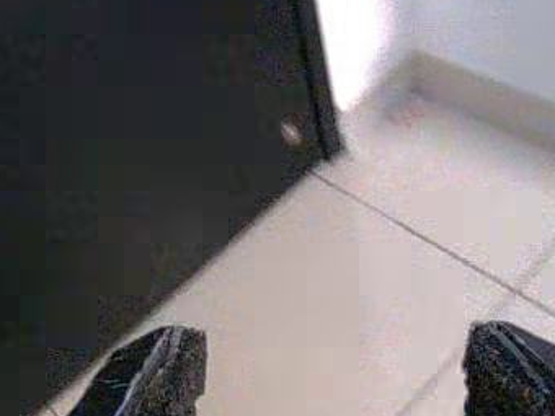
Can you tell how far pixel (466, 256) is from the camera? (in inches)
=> It's roughly 38.9 inches from the lens.
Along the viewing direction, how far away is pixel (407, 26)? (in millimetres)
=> It's 1137 millimetres away.
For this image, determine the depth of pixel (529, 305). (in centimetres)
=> Its depth is about 91.5 centimetres.
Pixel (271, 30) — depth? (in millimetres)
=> Roughly 936 millimetres from the viewpoint.
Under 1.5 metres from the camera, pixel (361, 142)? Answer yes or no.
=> yes
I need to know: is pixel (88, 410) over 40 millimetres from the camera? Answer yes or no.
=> yes
